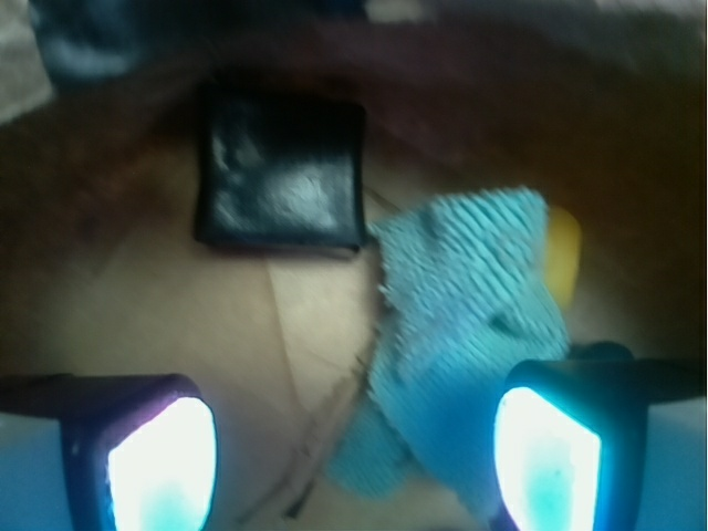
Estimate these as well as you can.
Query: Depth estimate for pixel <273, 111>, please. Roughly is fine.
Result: 114 mm.
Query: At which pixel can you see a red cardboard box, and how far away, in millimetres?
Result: I don't see the red cardboard box anywhere in the frame.
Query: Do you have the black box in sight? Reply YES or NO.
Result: YES.
